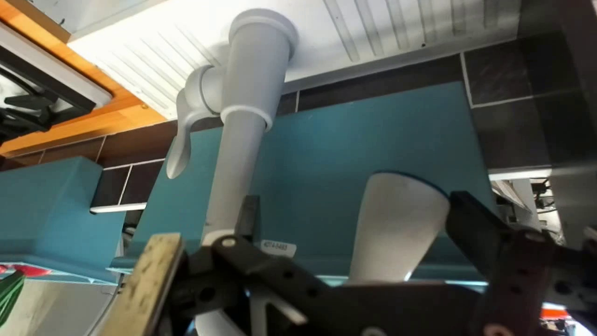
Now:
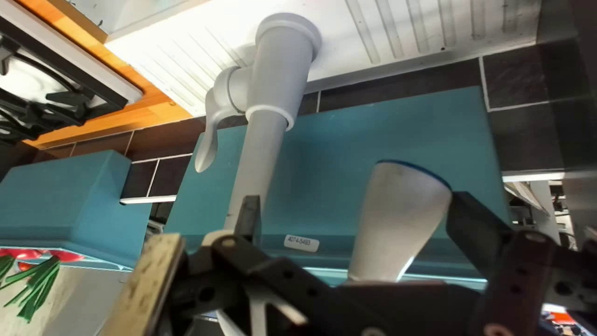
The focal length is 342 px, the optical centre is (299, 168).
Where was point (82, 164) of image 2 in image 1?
[49, 172]
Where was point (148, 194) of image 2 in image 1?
[120, 202]
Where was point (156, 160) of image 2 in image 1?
[129, 166]
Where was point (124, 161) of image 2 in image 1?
[95, 168]
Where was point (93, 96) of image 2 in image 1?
[57, 99]
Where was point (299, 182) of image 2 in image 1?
[278, 186]
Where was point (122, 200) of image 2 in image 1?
[92, 209]
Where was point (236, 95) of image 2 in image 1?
[209, 96]
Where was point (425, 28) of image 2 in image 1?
[404, 24]
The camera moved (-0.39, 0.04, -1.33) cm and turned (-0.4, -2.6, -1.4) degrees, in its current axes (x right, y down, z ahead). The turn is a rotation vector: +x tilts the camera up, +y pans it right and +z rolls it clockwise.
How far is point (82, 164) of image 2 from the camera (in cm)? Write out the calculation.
In image 1: (49, 172)
Lens distortion: small
Without the rotation = (49, 172) rotated by (0.4, 2.6, 1.4) degrees = (72, 164)
Parallax in x = 72 - 82 = -10 px
Pixels from centre = 72 - 299 = -227 px
Depth = (focal length · move right - pixels from centre · move ahead) / parallax = (342 · (-0.39) - (-227) · (-1.33)) / (-10) = (-133.38 - 301.91) / (-10) = -435.29 / (-10) = 43.5 cm
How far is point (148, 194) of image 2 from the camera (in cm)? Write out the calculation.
In image 1: (120, 202)
Lens distortion: small
Without the rotation = (120, 202) rotated by (0.4, 2.6, 1.4) degrees = (139, 195)
Parallax in x = 139 - 148 = -9 px, too small to triangulate
Depth ≈ 40.3 cm
